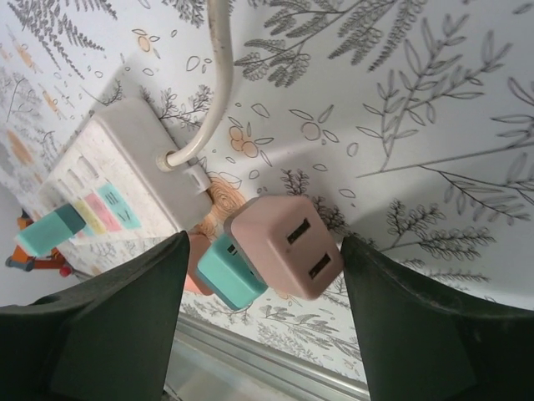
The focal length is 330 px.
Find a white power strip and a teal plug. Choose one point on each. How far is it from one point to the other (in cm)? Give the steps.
White power strip: pixel (108, 175), depth ≈ 19.5 cm
Teal plug: pixel (223, 269), depth ≈ 18.5 cm
Offset across the image ≈ 8.8 cm
Depth offset = 19.5 - 18.5 = 1.0 cm
Distance = sqrt(offset across the image^2 + depth offset^2) = sqrt(8.8^2 + 1.0^2) = 8.9 cm
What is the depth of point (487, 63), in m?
0.082
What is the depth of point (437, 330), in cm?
6.4
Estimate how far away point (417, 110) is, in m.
0.098
